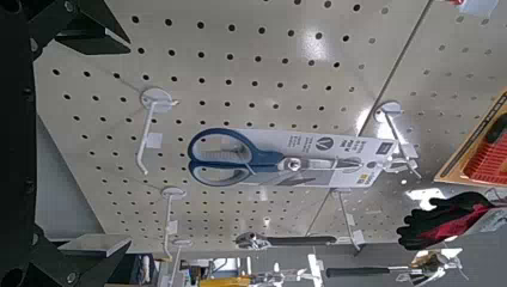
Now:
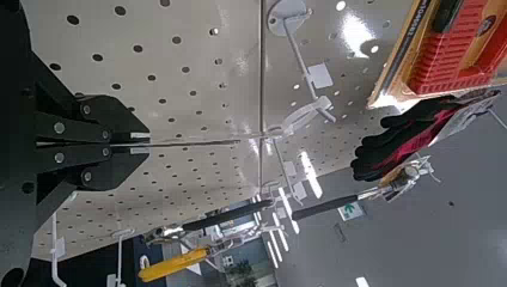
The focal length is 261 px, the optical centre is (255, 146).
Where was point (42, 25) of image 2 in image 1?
[264, 84]
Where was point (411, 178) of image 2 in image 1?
[442, 266]
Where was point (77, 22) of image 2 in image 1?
[281, 86]
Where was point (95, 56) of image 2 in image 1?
[275, 105]
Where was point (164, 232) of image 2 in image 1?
[254, 239]
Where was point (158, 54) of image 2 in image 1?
[307, 113]
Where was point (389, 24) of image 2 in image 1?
[447, 132]
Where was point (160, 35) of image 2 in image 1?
[315, 103]
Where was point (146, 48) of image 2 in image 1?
[303, 108]
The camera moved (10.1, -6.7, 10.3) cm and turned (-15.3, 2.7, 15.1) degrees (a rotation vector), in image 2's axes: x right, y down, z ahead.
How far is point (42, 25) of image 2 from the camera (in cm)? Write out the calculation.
In image 1: (264, 84)
Lens distortion: small
Without the rotation = (264, 84) rotated by (15.3, -2.7, -15.1) degrees = (224, 6)
Parallax in x = 224 - 42 = 182 px
Pixels from centre = 224 - 255 = -31 px
Depth = (focal length * move right - pixels from centre * move ahead) / parallax = (261 * 10.1 - (-31) * 10.3) / 182 = (2636.1 - (-319.3)) / 182 = 2955.4 / 182 = 16.2 cm
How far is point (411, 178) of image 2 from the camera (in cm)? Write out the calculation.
In image 1: (442, 266)
Lens distortion: small
Without the rotation = (442, 266) rotated by (15.3, -2.7, -15.1) degrees = (428, 142)
Parallax in y = 142 - 178 = -36 px
Pixels from centre = 142 - 146 = -4 px
Depth = (focal length * move down - pixels from centre * move ahead) / parallax = (261 * (-6.7) - (-4) * 10.3) / (-36) = (-1748.7 - (-41.2)) / (-36) = -1707.5 / (-36) = 47.4 cm
